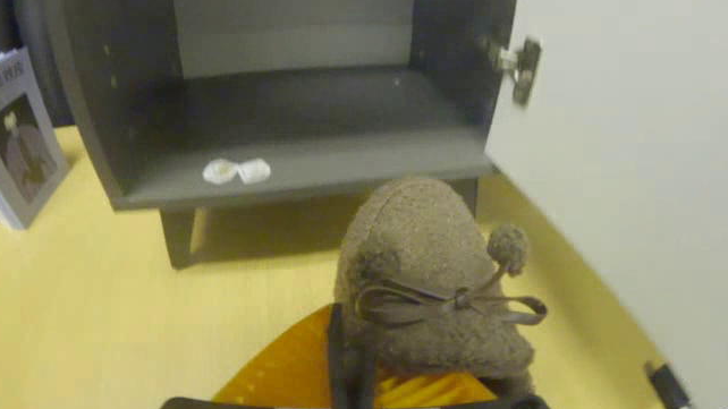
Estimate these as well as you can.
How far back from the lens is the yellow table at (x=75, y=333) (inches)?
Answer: Estimated at 10.3 in.
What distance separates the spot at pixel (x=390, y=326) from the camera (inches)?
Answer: Maybe 4.7 in.
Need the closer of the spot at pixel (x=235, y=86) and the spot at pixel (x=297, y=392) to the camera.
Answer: The closer one is the spot at pixel (x=297, y=392).
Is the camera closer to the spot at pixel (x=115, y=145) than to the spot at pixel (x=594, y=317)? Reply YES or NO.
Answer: YES.
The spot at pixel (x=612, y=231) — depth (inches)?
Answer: I'd say 8.2 in.
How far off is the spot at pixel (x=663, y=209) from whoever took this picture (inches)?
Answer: Estimated at 6.4 in.
